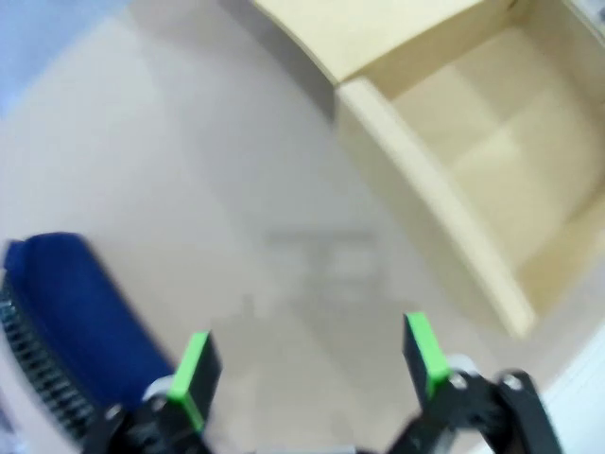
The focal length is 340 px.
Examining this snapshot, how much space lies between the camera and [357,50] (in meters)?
0.186

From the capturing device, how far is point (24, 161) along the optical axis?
290 mm

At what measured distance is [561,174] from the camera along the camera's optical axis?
25.6 centimetres

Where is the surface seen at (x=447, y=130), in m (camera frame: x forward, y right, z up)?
(0.266, 0.123, 0.088)

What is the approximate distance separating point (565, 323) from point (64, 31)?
660 mm

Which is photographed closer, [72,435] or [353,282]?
[72,435]

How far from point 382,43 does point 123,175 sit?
24.1 centimetres

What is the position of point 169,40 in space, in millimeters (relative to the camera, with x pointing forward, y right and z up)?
(292, -136, 196)

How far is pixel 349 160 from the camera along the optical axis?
268mm

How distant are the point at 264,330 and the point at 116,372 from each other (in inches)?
4.70

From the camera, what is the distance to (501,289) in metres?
0.173

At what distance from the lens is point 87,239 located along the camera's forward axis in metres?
0.276

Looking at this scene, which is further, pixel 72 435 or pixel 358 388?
pixel 358 388

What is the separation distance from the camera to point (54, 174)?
0.934 ft

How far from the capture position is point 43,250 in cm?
21.6

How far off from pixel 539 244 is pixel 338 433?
239 millimetres

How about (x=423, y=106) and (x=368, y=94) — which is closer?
(x=368, y=94)

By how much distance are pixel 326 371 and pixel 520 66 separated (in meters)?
0.343

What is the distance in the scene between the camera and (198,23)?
0.292 metres

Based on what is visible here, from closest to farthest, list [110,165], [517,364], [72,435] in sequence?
1. [72,435]
2. [517,364]
3. [110,165]

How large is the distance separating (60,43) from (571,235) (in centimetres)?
58.9

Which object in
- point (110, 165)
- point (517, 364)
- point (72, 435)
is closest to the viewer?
point (72, 435)

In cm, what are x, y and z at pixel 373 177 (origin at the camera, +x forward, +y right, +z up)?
(24.2, 5.1, 4.0)
